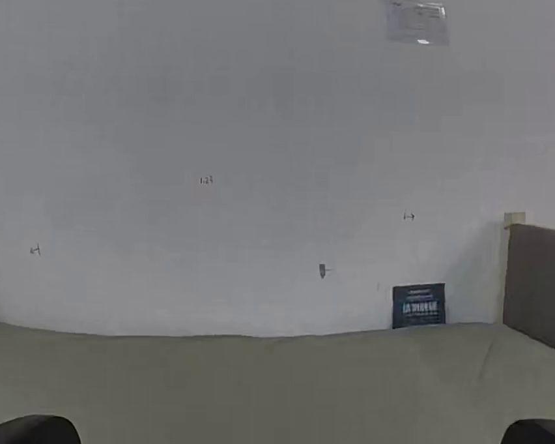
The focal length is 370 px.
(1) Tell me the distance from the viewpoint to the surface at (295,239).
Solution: 1100 mm
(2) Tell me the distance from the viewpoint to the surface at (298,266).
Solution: 1105 mm
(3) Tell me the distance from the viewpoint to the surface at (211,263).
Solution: 1107 mm
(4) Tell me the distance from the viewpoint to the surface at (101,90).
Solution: 1079 mm
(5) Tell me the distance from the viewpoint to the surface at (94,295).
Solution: 1121 mm
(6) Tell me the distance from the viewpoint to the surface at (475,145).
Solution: 1067 mm
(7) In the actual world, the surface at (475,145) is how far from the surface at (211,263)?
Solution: 917 mm
